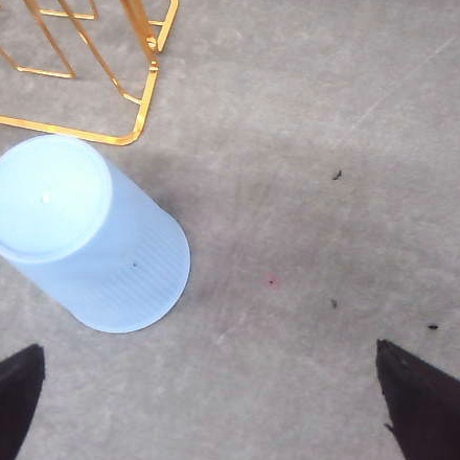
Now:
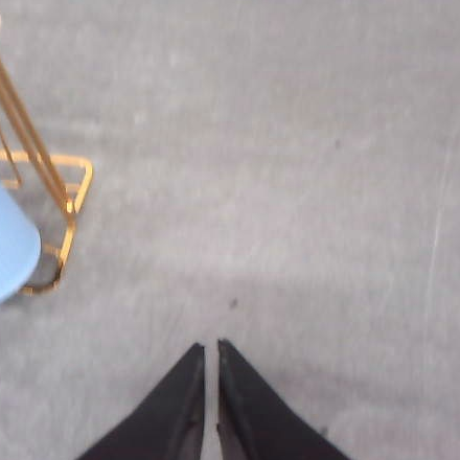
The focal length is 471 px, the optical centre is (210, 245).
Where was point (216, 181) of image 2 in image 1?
[329, 20]
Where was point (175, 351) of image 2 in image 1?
[264, 224]
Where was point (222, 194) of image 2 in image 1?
[334, 38]
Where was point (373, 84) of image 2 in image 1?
out of view
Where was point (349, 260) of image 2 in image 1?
out of view
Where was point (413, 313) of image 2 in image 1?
out of view
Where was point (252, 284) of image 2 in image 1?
[362, 154]
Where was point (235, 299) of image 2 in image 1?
[340, 170]
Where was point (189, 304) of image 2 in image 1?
[284, 173]
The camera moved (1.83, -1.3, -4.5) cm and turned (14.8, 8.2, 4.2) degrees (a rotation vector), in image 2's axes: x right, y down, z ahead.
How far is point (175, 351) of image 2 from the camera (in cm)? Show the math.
Same point in image 1: (264, 224)
Lens distortion: small
Without the rotation = (264, 224) rotated by (-14.8, -8.2, -4.2) degrees = (199, 346)
Shift in x = 199 − 175 = 24 px
Pixels from centre = 199 − 210 = -11 px
Depth = (focal length × move right − pixels from centre × move ahead) / shift = (471 × 1.83 − (-11) × (-4.5)) / 24 = (861.93 − 49.5) / 24 = 812.43 / 24 = 33.9 cm
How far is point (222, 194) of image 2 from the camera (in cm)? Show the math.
Same point in image 1: (334, 38)
Lens distortion: small
Without the rotation = (334, 38) rotated by (-14.8, -8.2, -4.2) degrees = (248, 169)
Shift in x = 248 − 222 = 26 px
Pixels from centre = 248 − 210 = 38 px
Depth = (focal length × move right − pixels from centre × move ahead) / shift = (471 × 1.83 − 38 × (-4.5)) / 26 = (861.93 − (-171)) / 26 = 1032.93 / 26 = 39.7 cm
